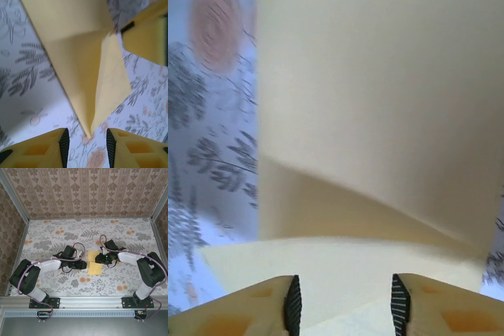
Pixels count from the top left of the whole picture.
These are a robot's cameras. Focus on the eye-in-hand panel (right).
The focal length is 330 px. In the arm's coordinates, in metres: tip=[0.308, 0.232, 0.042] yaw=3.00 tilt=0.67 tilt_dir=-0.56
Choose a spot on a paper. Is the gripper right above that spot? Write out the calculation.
Paper: at (408, 89)
Going straight down, the gripper lands at: (395, 250)
Gap right in the image: about 0.005 m
Gap up in the image: about 0.055 m
Image right, in the arm's axes = (cos(yaw), sin(yaw)) = (cos(3.00), sin(3.00)) = (-0.990, 0.141)
Image up, in the arm's axes = (-sin(yaw), cos(yaw)) = (-0.141, -0.990)
Move = gap right * image right + gap up * image up = 0.005 * (-0.990, 0.141) + 0.055 * (-0.141, -0.990) = (-0.013, -0.054) m
Goal = tip + move = (0.308, 0.232) + (-0.013, -0.054) = (0.295, 0.178) m
Length of the move = sqrt((-0.013)^2 + (-0.054)^2) = 0.056 m
Lined up (within 0.02 m)? 0.056 >= 0.02, so no
